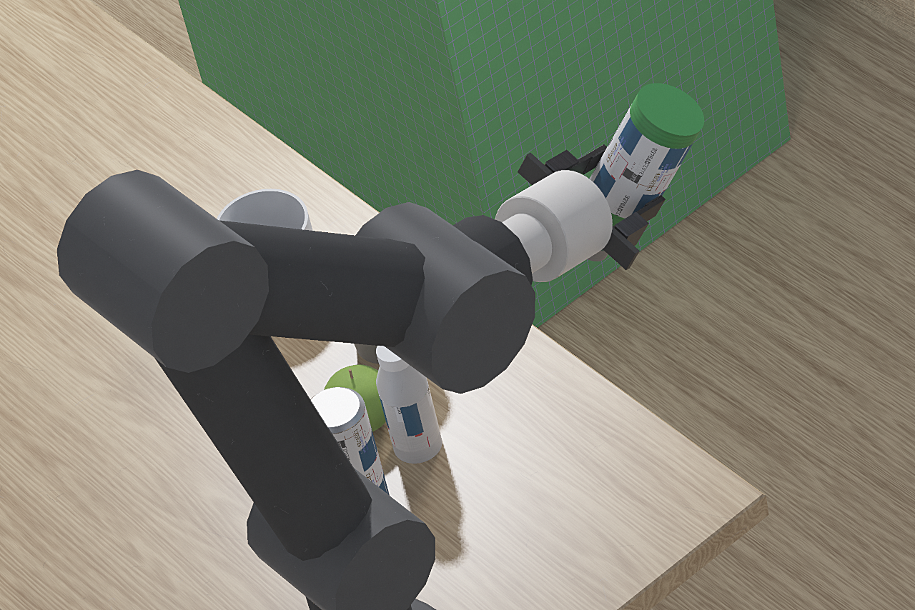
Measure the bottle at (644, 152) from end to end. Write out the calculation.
Physical span ≈ 11.3 cm
Opposite edges: (611, 211), (681, 90)
Span in the image = √((681 − 611)² + (211 − 90)²) = 140 px
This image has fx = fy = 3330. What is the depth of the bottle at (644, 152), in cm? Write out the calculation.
Distance from the camera = focal length × physical span / span in the image = 3330 × 11.3 / 140 = 268.8 cm
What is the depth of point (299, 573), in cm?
262.0
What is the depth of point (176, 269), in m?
2.289
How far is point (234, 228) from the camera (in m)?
2.374
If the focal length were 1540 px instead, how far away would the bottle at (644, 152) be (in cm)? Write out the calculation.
Distance from the camera = focal length × physical span / span in the image = 1540 × 11.3 / 140 = 124.3 cm
